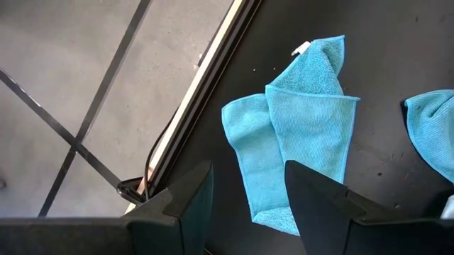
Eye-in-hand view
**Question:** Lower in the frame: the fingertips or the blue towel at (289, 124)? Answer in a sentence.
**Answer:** The fingertips are lower in the frame.

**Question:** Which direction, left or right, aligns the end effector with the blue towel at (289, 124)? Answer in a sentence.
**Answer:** Aligning the TCP with the blue towel at (289, 124) requires a shift to the right.

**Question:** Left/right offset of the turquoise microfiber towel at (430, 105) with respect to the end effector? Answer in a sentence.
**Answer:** Measured left/right from the fingertips, the turquoise microfiber towel at (430, 105) sits 24.2cm right.

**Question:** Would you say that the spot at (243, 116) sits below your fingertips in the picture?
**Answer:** No.

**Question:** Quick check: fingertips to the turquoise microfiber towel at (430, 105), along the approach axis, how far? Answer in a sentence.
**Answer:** Along where the gripper points, the separation between its tips and the turquoise microfiber towel at (430, 105) is 18.2cm.

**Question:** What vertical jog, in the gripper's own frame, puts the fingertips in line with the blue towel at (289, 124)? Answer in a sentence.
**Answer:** The up/down offset of the blue towel at (289, 124) from the tool axis, in the tool frame, is 4.9cm down.

